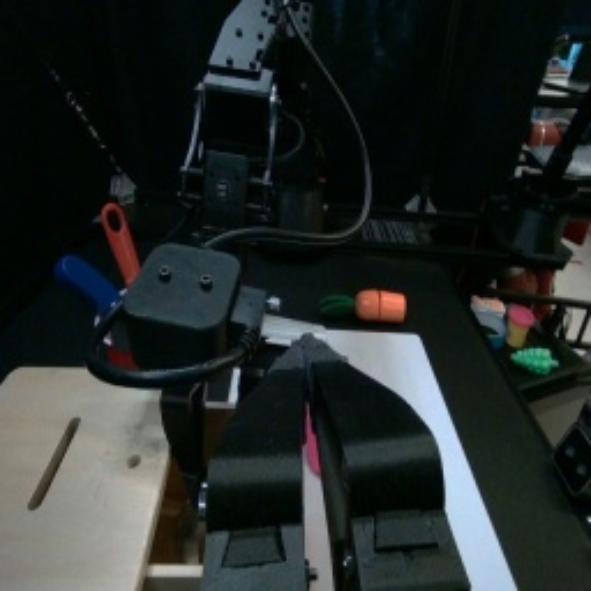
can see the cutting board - Yes
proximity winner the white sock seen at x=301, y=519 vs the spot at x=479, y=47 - White sock not visible
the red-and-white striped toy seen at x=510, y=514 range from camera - No red-and-white striped toy in this image
